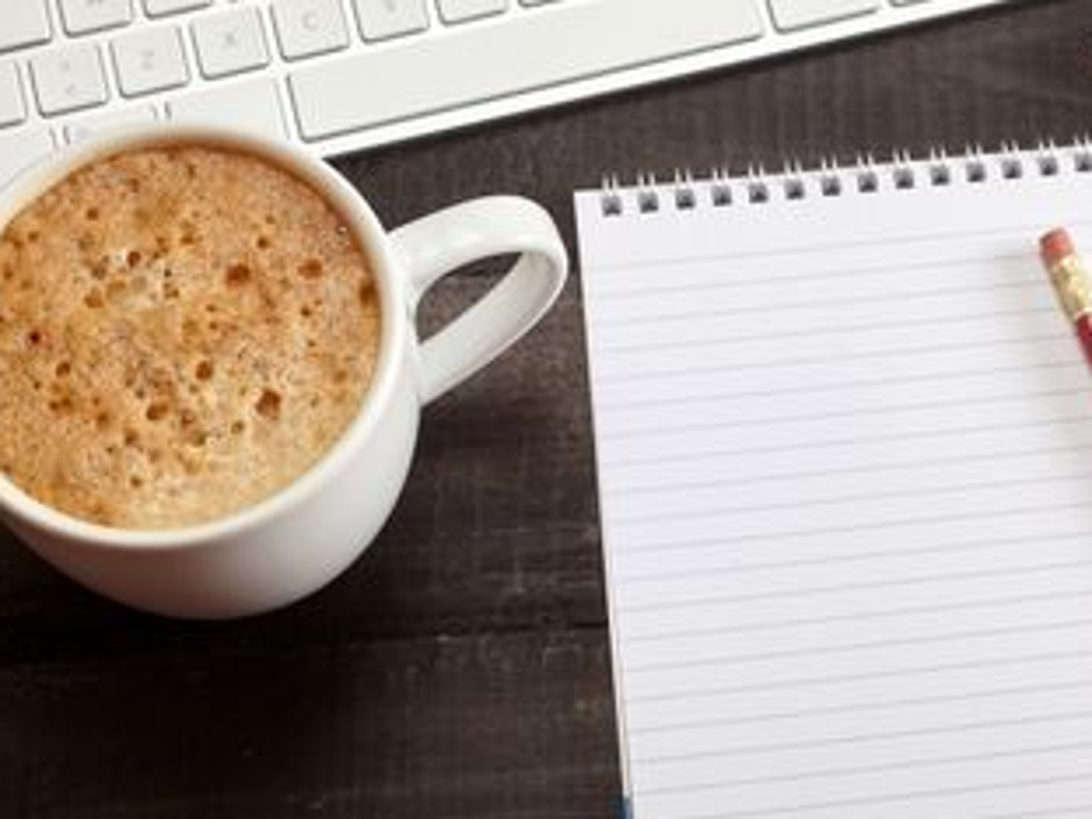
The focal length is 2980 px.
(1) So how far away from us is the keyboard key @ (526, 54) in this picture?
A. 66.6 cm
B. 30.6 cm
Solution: A. 66.6 cm
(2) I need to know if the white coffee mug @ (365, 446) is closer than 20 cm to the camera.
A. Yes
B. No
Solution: B. No
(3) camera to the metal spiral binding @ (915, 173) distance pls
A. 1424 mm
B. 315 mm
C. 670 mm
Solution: C. 670 mm
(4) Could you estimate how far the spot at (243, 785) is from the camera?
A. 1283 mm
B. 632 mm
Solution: B. 632 mm
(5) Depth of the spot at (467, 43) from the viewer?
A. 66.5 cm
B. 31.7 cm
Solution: A. 66.5 cm
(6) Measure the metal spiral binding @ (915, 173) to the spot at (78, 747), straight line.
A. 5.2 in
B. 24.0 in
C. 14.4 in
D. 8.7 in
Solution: D. 8.7 in
